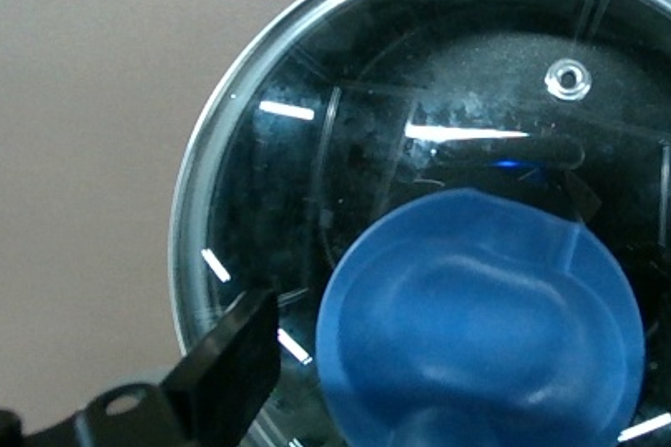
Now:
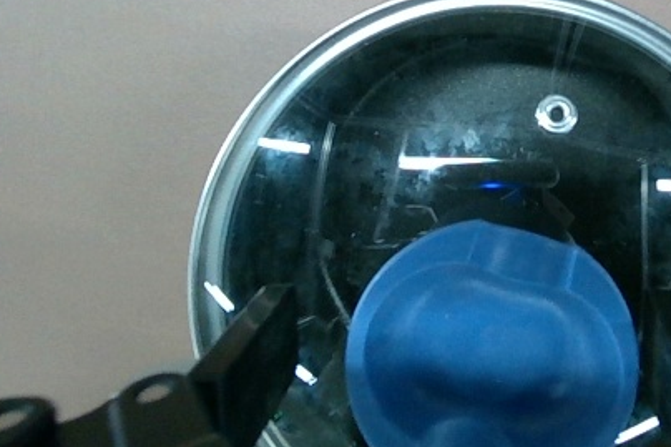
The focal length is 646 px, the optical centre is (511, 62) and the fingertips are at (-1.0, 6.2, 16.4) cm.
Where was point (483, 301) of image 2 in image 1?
[472, 280]
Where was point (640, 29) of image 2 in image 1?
out of view
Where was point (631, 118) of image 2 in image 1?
[652, 91]
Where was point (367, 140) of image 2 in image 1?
[361, 99]
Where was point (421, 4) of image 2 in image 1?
out of view
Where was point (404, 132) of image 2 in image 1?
[403, 94]
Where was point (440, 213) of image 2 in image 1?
[440, 183]
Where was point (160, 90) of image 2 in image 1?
[164, 46]
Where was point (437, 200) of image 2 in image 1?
[438, 169]
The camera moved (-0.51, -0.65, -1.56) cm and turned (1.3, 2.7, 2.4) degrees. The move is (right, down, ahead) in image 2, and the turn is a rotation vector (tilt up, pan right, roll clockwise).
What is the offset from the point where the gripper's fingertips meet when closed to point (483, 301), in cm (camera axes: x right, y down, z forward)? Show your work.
In image 1: (472, 280)
Lens distortion: small
With the camera's turn undone = (472, 280) rotated by (-1.3, -2.7, -2.4) degrees = (451, 299)
Parallax in x = 451 − 483 = -32 px
Pixels from centre = 451 − 511 = -60 px
Depth = (focal length × move right − pixels from centre × move ahead) / parallax = (646 × (-0.51) − (-60) × (-1.56)) / (-32) = (-329.46 − 93.6) / (-32) = -423.06 / (-32) = 13.2 cm
Right of the camera = (x − centre x) × depth / focal length = (483 − 511) × 13.2 / 646 = -0.6 cm
Down from the camera = (y − centre y) × depth / focal length = (301 − 62) × 13.2 / 646 = 4.9 cm
From the fingertips = (right, down, depth) − fingertips = (-0.6, 4.9, 13.2) − (-1.0, 6.2, 16.4) = (0.4, -1.3, -3.2) cm
Between the fingers? maybe
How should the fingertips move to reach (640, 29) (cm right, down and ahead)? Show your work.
In image 1: out of view, so can't triangulate
Depth by eye ≈ 18.1 cm
Right of the camera = (x − centre x) × depth / focal length = (640 − 511) × 18.1 / 646 = 3.6 cm
Down from the camera = (y − centre y) × depth / focal length = (29 − 62) × 18.1 / 646 = -0.9 cm
From the fingertips = (right, down, depth) − fingertips = (3.6, -0.9, 18.1) − (-1.0, 6.2, 16.4) = (4.6, -7.1, 1.7) cm
Between the fingers? no
